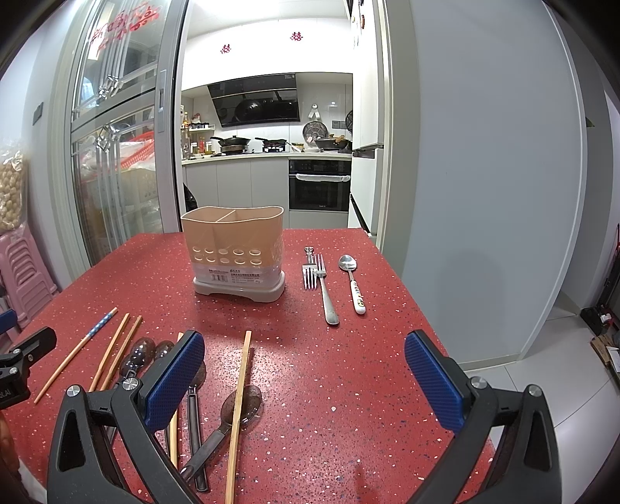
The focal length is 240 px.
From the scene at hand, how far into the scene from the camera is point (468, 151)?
437mm

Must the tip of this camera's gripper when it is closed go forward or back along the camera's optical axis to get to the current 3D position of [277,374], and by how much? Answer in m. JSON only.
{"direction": "forward", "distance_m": 0.108}

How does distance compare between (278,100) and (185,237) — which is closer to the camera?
(185,237)

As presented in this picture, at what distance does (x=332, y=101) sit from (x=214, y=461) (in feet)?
8.689

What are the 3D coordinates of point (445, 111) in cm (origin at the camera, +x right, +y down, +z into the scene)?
(33.9, -36.6, 40.6)

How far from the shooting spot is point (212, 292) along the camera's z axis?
378 millimetres

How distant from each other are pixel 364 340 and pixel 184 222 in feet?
0.984

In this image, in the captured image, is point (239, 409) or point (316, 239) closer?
point (239, 409)

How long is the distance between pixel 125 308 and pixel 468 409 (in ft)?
1.469

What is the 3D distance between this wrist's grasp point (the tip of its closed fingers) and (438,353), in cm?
7.2

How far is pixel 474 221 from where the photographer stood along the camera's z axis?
1.685 feet

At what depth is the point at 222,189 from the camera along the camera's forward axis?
80.87 inches

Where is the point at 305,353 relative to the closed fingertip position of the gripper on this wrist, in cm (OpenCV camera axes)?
(0.0, 6.7, 13.7)

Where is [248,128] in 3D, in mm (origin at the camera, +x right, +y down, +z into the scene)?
(-592, -1456, 2209)

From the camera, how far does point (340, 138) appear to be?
1773 millimetres

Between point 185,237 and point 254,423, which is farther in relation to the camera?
point 185,237

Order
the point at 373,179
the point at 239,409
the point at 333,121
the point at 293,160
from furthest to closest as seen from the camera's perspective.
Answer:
the point at 333,121, the point at 293,160, the point at 373,179, the point at 239,409

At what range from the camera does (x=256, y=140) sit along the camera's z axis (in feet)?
6.896

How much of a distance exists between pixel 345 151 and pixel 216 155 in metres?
1.262

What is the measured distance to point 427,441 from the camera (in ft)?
0.495

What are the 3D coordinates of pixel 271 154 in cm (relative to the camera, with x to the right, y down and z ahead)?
(-27.3, -94.2, 186.9)

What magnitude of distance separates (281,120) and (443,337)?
238.6cm

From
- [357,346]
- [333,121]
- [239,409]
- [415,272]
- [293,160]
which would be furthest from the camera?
[333,121]

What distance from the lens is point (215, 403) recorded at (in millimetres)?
197

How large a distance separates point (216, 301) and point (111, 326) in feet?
0.620

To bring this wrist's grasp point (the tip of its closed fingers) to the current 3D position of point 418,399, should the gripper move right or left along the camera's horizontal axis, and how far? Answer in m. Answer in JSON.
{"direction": "right", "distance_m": 0.117}

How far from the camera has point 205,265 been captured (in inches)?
13.72
